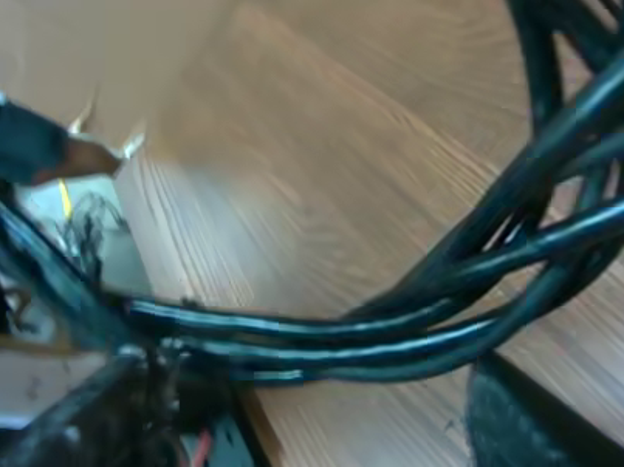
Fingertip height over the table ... 34.7 centimeters
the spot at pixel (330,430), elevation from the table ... 0.0 centimeters
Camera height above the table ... 42.6 centimeters
